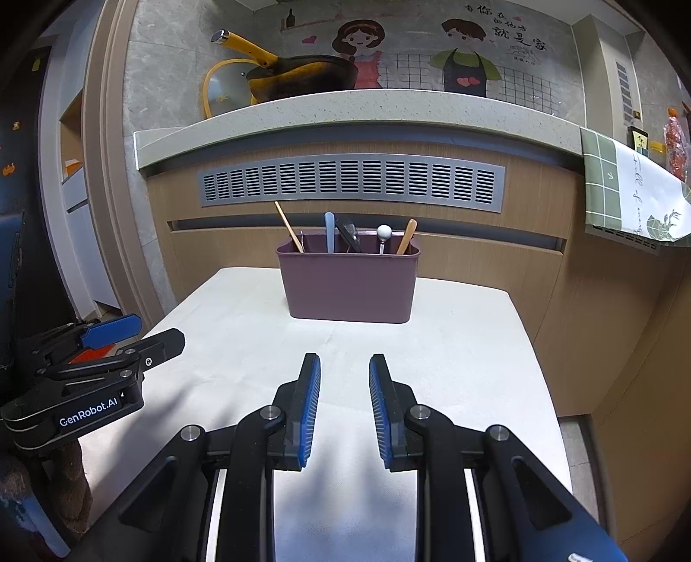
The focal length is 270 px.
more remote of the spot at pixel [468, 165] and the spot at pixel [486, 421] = spot at pixel [468, 165]
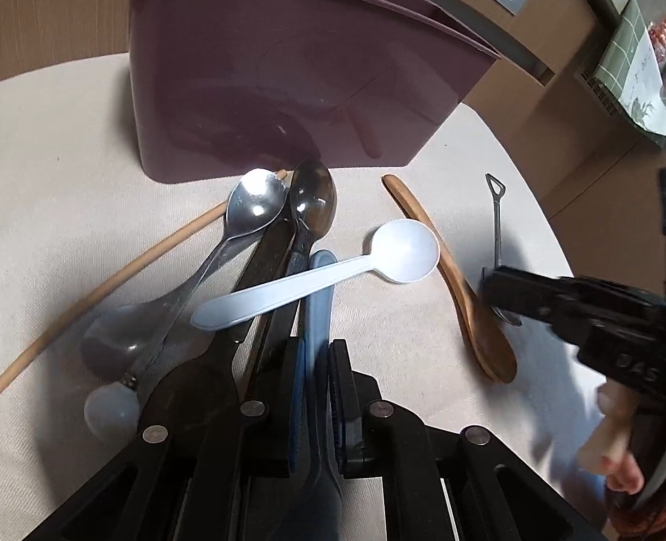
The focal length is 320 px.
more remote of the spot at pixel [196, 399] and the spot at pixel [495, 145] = spot at pixel [495, 145]
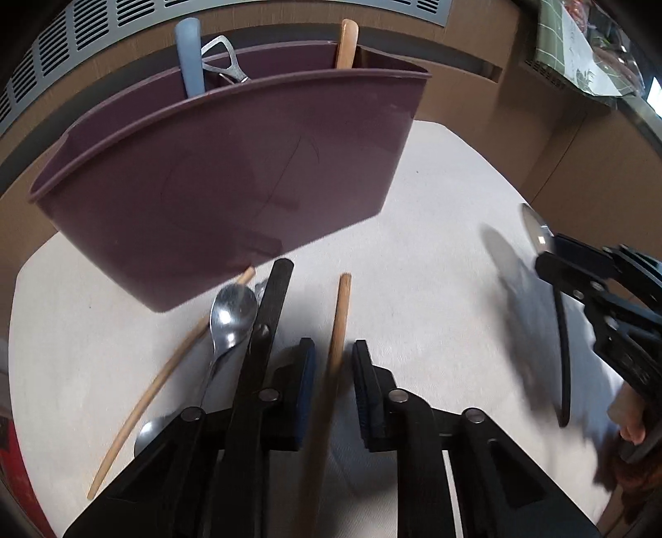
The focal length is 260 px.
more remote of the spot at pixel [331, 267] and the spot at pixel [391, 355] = spot at pixel [331, 267]
